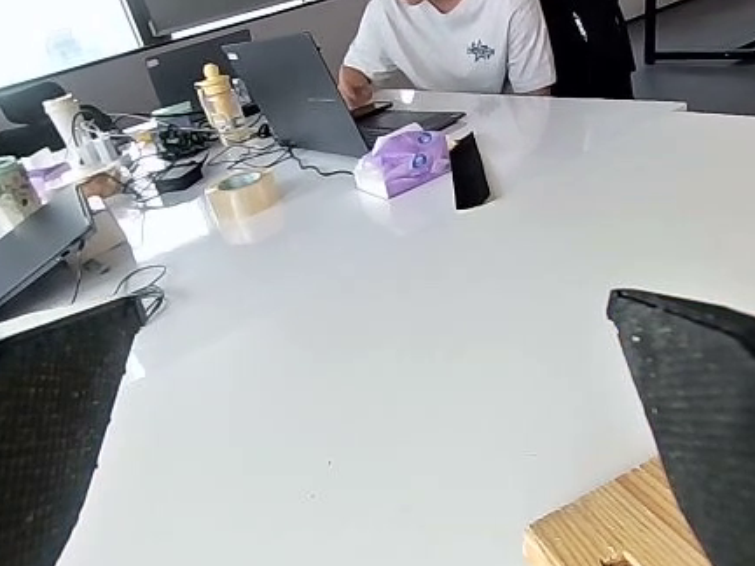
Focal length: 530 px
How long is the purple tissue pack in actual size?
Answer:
0.143 m.
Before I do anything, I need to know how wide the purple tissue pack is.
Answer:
0.081 m.
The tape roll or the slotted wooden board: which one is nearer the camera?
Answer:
The slotted wooden board.
